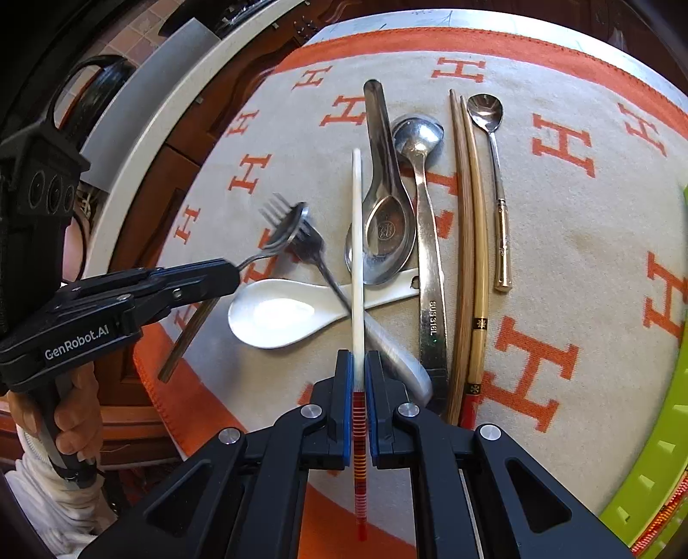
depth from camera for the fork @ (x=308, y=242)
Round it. 16 centimeters
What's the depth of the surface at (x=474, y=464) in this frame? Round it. 6 centimeters
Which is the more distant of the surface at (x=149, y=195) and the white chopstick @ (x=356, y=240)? The surface at (x=149, y=195)
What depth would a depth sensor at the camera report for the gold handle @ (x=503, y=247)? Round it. 12 centimeters
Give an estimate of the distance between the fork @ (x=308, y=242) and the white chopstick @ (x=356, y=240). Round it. 4 centimeters
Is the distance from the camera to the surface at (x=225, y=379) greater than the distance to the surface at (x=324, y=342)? Yes
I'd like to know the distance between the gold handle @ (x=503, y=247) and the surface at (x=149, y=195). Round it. 45 centimeters
